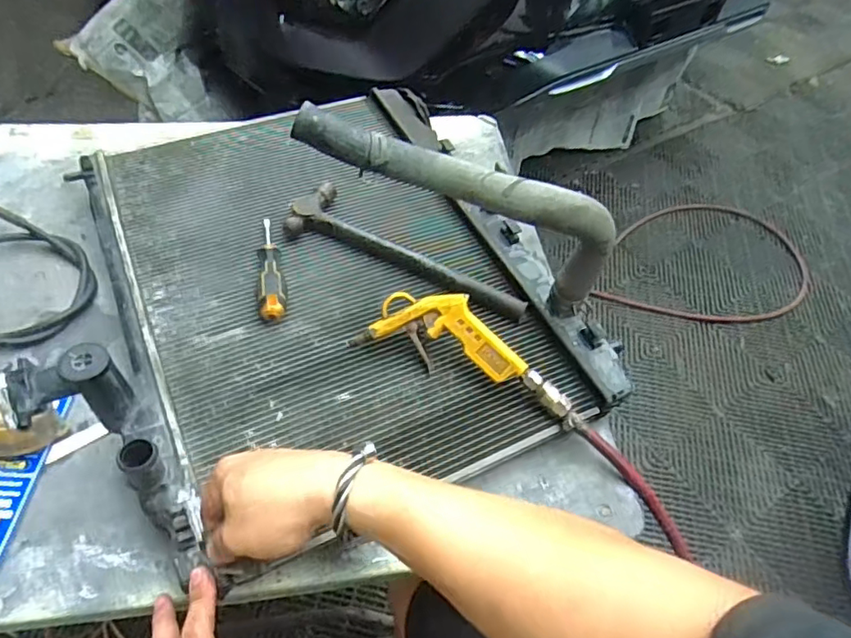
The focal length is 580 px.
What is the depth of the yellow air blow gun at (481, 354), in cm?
56.9
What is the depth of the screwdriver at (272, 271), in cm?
62.7
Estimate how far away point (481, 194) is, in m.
0.530
